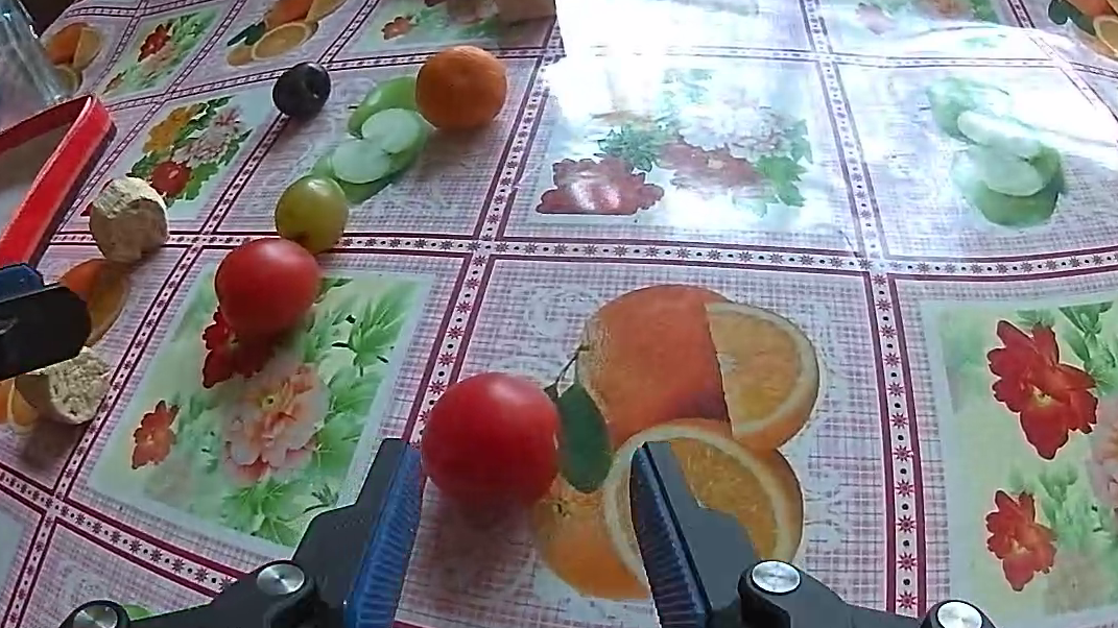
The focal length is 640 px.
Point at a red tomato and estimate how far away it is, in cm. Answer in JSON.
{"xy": [490, 432], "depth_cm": 13.4}
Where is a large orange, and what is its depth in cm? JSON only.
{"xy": [646, 347], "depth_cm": 17.1}
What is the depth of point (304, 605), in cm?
7.3
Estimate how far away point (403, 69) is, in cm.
29.4
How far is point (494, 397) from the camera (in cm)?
13.8
